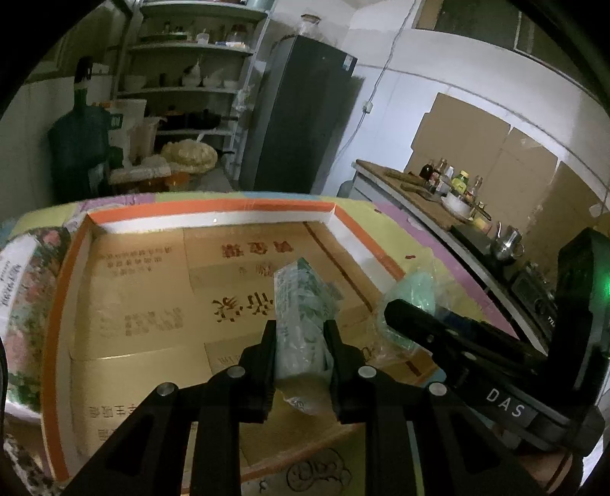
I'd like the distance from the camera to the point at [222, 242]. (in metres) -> 0.218 metres
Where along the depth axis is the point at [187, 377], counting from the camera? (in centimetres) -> 11.8 centimetres
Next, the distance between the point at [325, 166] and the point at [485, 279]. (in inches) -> 70.0 inches
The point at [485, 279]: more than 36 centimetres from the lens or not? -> Yes
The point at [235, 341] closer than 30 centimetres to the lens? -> Yes
